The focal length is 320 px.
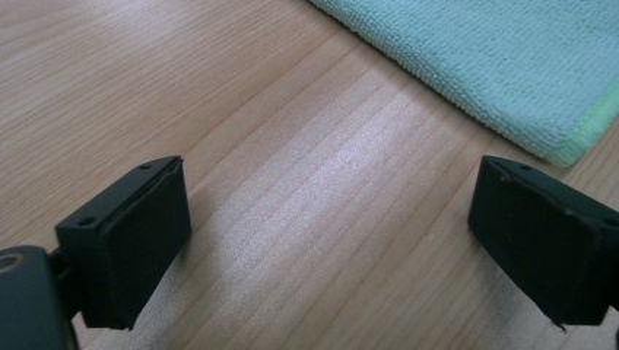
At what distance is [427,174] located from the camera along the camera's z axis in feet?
0.349

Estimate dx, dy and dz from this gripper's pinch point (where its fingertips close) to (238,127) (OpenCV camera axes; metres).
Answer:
(-0.035, -0.019, 0.002)

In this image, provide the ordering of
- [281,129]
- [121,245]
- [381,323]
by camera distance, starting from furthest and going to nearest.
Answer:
1. [281,129]
2. [381,323]
3. [121,245]

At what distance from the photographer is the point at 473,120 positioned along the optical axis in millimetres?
115

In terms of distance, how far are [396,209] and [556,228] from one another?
0.043 meters

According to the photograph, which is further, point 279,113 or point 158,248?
point 279,113

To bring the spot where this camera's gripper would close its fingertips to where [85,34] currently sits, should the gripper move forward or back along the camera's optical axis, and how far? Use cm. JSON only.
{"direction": "forward", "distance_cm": 2.0}

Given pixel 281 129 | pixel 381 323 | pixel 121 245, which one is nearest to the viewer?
pixel 121 245

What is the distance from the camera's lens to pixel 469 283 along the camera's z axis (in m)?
0.093

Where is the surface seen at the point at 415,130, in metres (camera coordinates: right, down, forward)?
(0.038, -0.016, 0.113)

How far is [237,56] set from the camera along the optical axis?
127mm

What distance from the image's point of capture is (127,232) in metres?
0.064

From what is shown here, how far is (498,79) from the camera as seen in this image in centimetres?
11.7

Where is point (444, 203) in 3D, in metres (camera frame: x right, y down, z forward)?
(0.044, 0.009, 0.102)

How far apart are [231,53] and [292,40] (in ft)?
0.084

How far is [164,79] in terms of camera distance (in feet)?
0.400

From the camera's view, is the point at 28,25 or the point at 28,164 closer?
the point at 28,164

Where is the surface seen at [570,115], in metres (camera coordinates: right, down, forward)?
(0.090, -0.021, 0.109)

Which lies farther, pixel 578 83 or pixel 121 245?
pixel 578 83

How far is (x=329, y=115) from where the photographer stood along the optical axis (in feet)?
0.379

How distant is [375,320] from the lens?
89 mm

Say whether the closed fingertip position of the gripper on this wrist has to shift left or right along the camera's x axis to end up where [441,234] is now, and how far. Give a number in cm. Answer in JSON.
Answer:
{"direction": "right", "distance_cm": 3.1}

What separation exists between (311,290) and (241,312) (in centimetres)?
2.1

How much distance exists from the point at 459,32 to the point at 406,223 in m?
0.082

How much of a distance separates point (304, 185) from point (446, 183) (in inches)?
1.86

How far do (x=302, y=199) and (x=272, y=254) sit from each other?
0.065 ft

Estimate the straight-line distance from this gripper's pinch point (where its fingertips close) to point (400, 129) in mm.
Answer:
29
